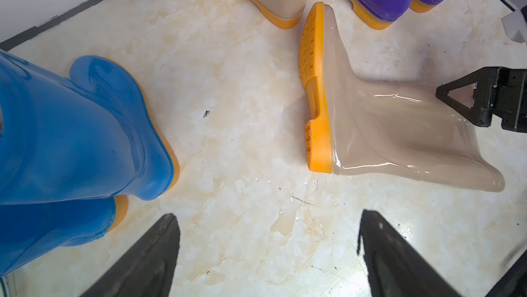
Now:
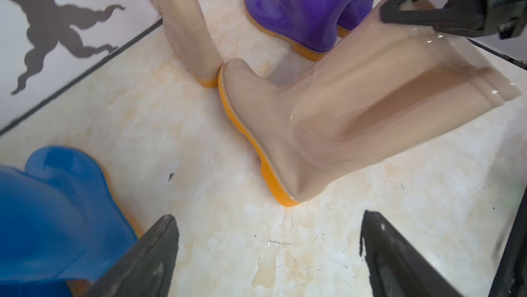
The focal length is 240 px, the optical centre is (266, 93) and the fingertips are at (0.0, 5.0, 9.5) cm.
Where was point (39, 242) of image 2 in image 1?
[103, 163]
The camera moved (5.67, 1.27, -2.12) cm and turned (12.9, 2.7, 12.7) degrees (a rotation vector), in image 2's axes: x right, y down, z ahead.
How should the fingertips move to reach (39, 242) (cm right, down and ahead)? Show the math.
Same point in image 1: (103, 163)
Lens distortion: small
Corrected for the turn = (103, 163) rotated by (-12.9, -2.7, -12.7) degrees = (94, 273)
Shift in x = 94 - 39 = 55 px
Pixels from centre = 94 - 266 = -172 px
Depth = (focal length · move right - pixels from centre · move ahead) / shift = (240 · 5.67 - (-172) · (-2.12)) / 55 = (1360.8 - 364.64) / 55 = 996.16 / 55 = 18.1 cm
Right of the camera ≈ -17.1 cm
Down from the camera ≈ 10.6 cm
From the fingertips = (right, down, depth) - fingertips = (-17.1, 10.6, 18.1) - (0.0, 5.0, 9.5) = (-17.1, 5.6, 8.6) cm
Is that point where the fingertips would close? no
